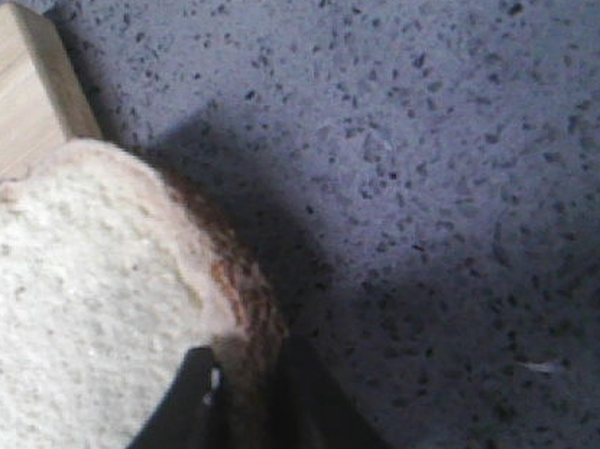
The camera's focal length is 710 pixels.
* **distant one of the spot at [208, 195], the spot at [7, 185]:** the spot at [208, 195]
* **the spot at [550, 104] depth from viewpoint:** 14.0 centimetres
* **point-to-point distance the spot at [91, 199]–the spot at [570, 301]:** 8.9 centimetres
